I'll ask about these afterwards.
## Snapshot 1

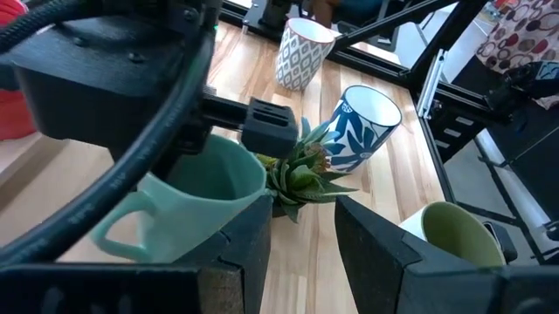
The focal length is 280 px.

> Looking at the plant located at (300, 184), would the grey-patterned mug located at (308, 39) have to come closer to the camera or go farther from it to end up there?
closer
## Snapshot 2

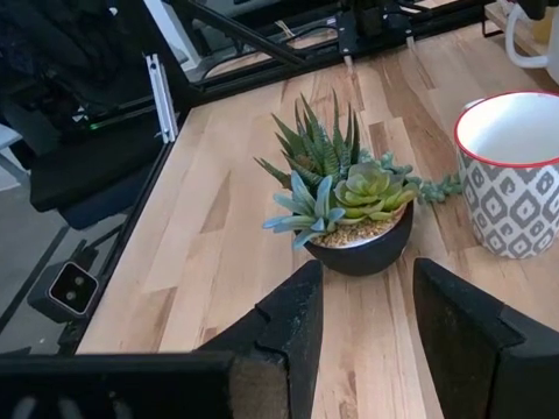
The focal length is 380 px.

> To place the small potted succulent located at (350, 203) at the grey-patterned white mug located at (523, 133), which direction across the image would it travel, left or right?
right
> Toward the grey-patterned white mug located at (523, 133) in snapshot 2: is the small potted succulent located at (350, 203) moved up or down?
up
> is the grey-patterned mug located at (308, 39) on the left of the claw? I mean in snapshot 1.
no
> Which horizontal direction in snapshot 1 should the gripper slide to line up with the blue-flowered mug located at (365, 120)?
right
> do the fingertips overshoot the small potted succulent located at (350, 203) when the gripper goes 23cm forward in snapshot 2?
yes
